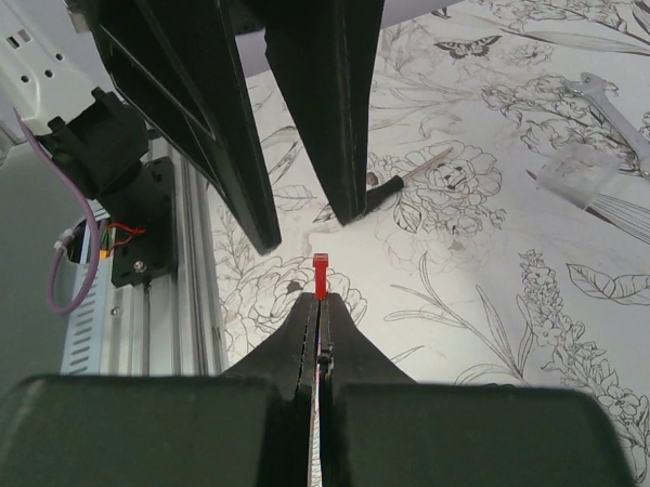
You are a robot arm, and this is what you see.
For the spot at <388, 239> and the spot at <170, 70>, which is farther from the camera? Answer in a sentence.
Of the spot at <388, 239> and the spot at <170, 70>, the camera is farther from the spot at <388, 239>.

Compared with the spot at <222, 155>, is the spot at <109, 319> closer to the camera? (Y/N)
N

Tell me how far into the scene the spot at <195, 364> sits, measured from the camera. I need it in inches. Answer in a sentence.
The distance from the camera to the spot at <195, 364> is 14.6 inches.

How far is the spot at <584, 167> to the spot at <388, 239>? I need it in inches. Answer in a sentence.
The segment joining the spot at <584, 167> and the spot at <388, 239> has a length of 8.1 inches.

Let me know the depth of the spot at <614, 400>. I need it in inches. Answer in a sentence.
The spot at <614, 400> is at a depth of 11.1 inches.

